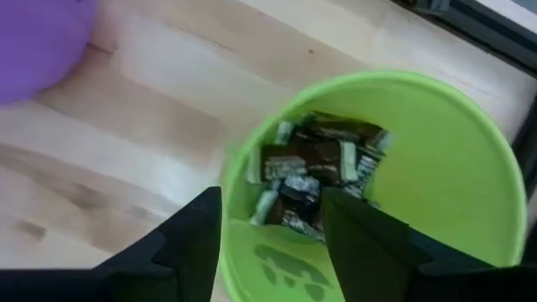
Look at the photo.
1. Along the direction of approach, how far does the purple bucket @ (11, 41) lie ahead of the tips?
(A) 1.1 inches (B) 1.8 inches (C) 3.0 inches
B
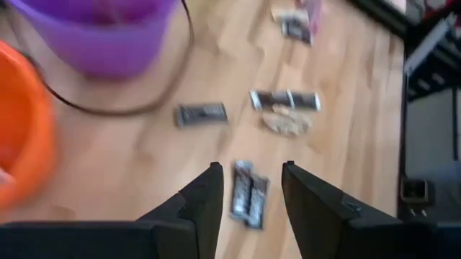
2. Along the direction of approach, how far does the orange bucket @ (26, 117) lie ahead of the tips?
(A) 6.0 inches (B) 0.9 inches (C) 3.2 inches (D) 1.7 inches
A
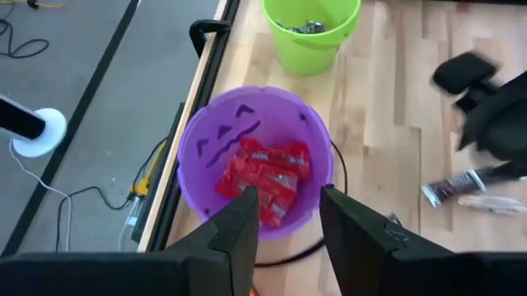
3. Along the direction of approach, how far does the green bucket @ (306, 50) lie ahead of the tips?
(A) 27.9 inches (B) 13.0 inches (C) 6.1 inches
B
